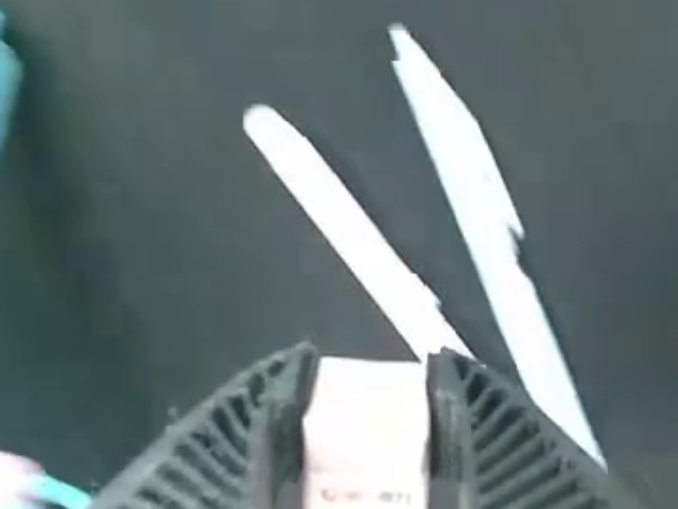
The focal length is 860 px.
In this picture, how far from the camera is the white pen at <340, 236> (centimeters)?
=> ~27.0 centimeters
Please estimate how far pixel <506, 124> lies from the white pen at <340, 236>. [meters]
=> ~0.065 meters
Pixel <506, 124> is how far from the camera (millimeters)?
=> ~276 millimeters
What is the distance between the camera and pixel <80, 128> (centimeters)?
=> ~28.8 centimeters
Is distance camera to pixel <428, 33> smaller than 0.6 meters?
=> yes
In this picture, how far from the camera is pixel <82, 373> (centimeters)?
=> ~27.1 centimeters
